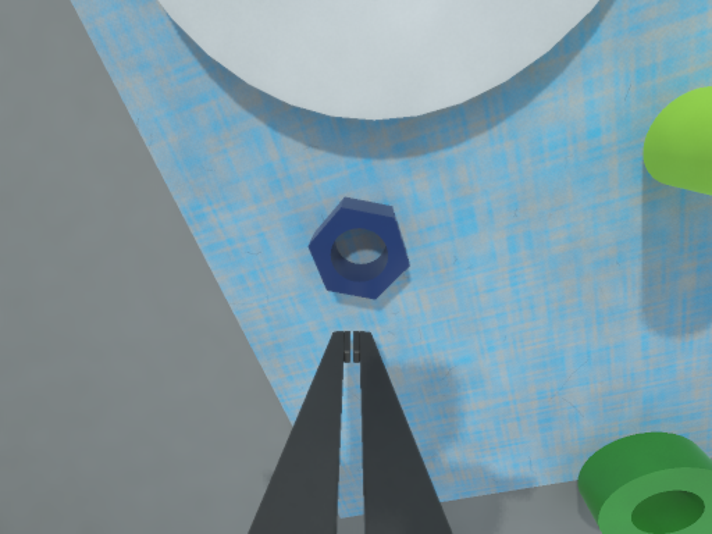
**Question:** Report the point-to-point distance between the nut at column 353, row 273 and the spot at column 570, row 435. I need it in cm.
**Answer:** 14.1 centimetres

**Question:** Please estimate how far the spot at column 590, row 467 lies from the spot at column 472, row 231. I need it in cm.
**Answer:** Close to 14.3 centimetres.

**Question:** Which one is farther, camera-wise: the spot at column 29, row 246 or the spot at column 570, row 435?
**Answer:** The farther one is the spot at column 570, row 435.

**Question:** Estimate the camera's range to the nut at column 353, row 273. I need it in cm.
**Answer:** Its depth is about 13.7 centimetres.

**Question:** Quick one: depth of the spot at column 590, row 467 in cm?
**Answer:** It's roughly 18.0 centimetres from the lens.

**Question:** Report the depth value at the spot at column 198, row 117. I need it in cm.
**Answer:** Depth: 12.6 centimetres.

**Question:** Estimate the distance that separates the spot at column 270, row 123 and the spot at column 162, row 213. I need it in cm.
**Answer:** It comes to 5.8 centimetres.

